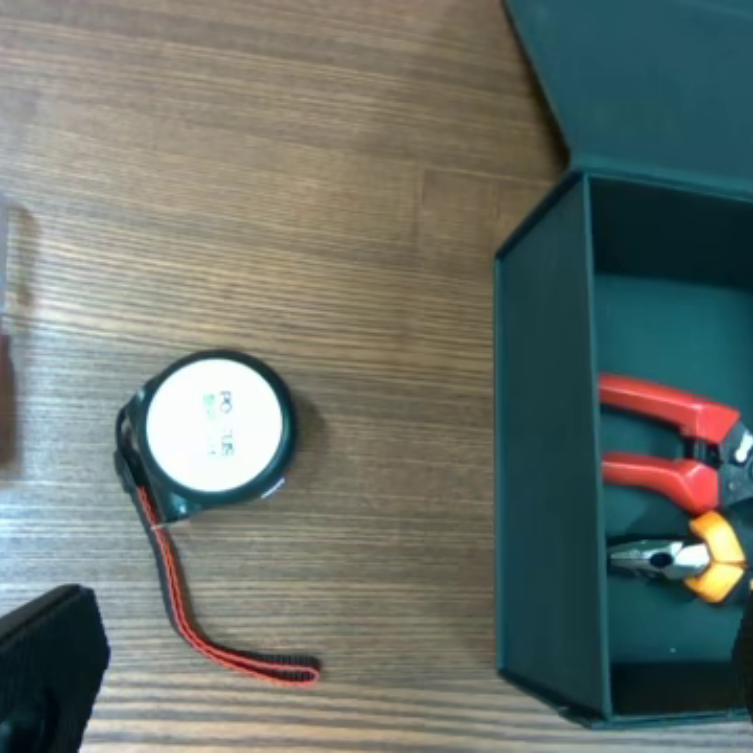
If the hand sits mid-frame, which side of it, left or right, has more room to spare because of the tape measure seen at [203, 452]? Right.
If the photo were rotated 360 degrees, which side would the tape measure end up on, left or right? Left.
